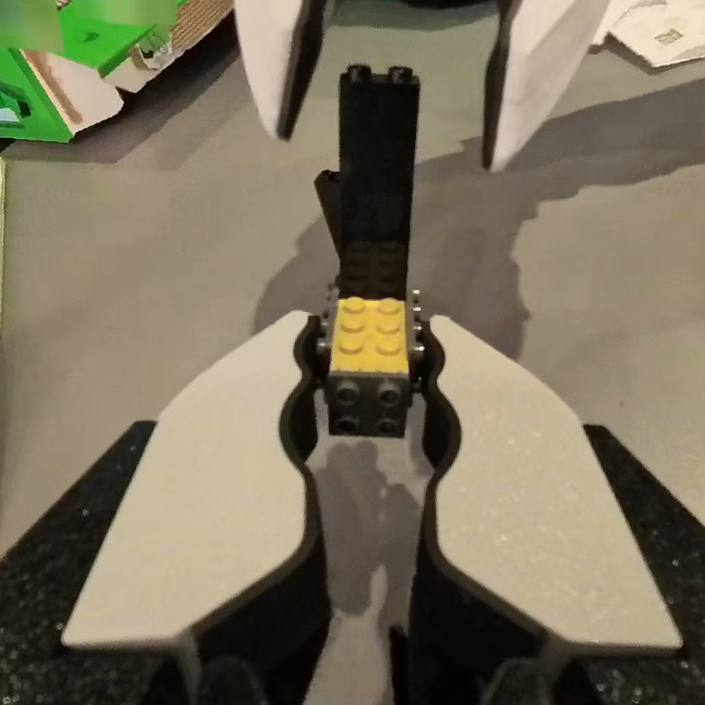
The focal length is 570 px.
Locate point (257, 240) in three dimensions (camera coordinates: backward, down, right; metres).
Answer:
(-0.289, -0.056, -0.047)

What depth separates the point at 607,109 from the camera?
291mm

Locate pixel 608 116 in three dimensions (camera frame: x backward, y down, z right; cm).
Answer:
(-28.7, -11.9, 13.0)

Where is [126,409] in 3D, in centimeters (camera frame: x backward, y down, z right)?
(-23.6, 2.4, -9.2)

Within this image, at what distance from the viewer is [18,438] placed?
241 millimetres

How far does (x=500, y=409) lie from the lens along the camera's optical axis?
9.6 cm

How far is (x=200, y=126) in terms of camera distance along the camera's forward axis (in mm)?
384

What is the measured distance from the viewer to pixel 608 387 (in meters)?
0.191

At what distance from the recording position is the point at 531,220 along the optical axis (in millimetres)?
253

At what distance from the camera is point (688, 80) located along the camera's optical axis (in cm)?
29.1

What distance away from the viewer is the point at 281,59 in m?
0.120

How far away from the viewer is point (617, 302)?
0.212 meters
